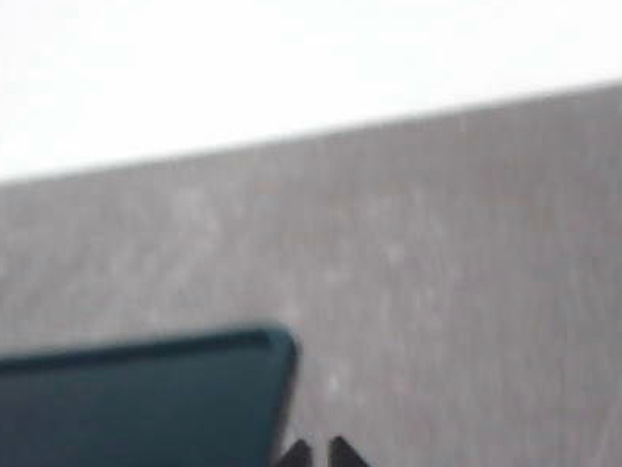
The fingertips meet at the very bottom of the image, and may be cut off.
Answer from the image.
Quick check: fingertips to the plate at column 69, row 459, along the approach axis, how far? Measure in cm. 19.3
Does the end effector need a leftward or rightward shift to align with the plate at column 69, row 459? left
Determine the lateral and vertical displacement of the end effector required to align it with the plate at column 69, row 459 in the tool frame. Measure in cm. 12.3 to the left, 13.2 down
